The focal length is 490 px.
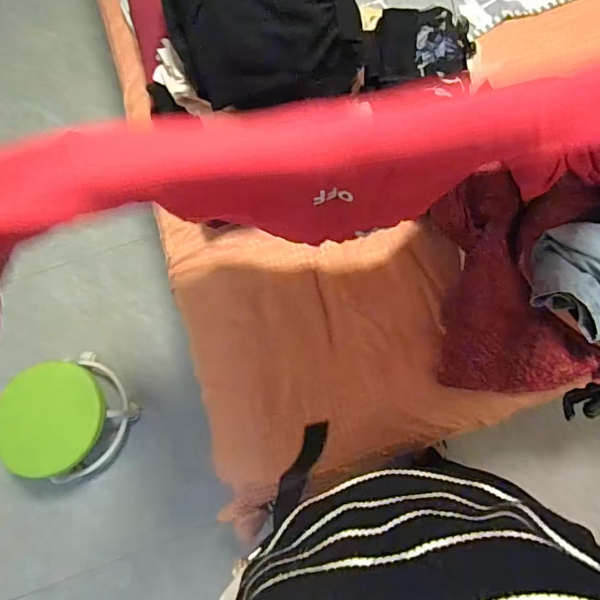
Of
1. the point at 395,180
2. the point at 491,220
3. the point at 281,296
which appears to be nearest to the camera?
the point at 395,180

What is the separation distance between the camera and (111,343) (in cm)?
144.8

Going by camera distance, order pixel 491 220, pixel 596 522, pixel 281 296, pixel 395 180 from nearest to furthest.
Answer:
pixel 395 180, pixel 491 220, pixel 281 296, pixel 596 522

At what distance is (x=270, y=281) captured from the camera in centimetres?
88.7

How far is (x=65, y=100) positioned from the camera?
67.60 inches

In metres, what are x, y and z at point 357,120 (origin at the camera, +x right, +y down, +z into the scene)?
(0.090, -0.280, 0.725)

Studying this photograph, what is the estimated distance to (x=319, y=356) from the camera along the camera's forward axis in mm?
852

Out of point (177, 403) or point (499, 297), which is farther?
point (177, 403)

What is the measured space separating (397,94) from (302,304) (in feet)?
1.282

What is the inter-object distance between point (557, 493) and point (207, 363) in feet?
3.419

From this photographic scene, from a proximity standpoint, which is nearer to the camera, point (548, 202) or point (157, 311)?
point (548, 202)

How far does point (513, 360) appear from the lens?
0.792 metres

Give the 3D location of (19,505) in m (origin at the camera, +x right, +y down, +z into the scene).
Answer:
(-0.765, 0.554, 1.454)

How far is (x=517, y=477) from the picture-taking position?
1.333m

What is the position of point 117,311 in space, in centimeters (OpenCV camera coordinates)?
(-52.0, 2.6, 144.7)

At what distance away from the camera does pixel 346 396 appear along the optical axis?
822 millimetres

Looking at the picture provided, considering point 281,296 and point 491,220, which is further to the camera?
point 281,296

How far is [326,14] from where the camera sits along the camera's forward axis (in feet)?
2.040

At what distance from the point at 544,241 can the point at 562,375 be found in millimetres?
222

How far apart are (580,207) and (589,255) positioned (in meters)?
0.112

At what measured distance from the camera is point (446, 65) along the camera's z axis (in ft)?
2.324

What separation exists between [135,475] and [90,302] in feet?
1.618

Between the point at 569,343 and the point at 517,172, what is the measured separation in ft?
0.979
